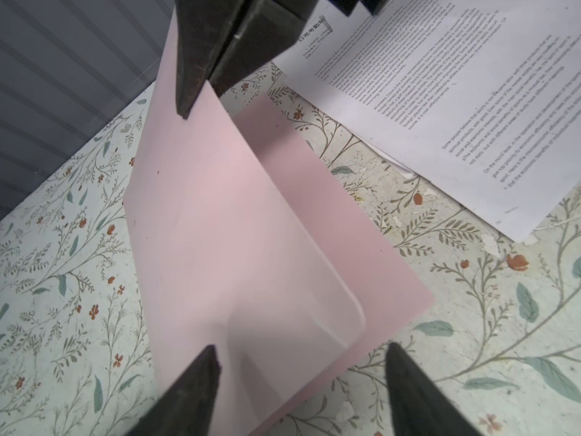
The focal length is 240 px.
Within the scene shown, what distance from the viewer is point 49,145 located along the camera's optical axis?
505 millimetres

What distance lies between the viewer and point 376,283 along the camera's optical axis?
0.20 metres

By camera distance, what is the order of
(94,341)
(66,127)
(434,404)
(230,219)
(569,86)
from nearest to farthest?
(434,404) < (230,219) < (569,86) < (94,341) < (66,127)

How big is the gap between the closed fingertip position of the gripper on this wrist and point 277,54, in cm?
11.4

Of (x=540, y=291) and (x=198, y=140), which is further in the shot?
(x=540, y=291)

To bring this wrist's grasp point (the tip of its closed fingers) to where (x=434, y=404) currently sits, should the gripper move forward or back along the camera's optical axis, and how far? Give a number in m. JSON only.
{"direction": "back", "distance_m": 0.030}

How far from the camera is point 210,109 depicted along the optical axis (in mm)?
115

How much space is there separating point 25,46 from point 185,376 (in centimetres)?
58.3

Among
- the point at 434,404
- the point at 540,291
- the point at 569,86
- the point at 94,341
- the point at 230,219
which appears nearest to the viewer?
the point at 434,404

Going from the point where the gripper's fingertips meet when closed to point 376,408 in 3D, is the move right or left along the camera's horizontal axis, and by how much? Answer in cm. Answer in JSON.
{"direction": "right", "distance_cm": 5.9}

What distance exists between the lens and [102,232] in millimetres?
369

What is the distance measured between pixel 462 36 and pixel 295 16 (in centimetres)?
26.3

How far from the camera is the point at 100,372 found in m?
0.28

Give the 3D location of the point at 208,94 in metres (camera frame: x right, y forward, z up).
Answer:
(-0.037, 0.115, 0.053)

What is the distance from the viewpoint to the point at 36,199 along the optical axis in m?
0.48

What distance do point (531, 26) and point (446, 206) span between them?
0.19 meters

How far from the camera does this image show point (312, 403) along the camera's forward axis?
190 mm

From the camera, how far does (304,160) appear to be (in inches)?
10.67

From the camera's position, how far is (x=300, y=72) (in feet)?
1.06

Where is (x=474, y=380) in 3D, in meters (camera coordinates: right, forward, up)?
(0.122, 0.157, -0.100)

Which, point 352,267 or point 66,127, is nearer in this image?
point 352,267

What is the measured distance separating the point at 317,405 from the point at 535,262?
0.19 m

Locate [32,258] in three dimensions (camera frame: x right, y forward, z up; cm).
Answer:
(-42.0, 41.8, -6.1)

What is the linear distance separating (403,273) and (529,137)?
0.15 meters

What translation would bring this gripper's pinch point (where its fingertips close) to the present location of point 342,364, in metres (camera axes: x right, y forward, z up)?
(0.038, 0.097, -0.057)

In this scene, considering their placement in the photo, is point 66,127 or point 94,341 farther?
point 66,127

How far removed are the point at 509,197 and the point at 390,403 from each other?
0.18m
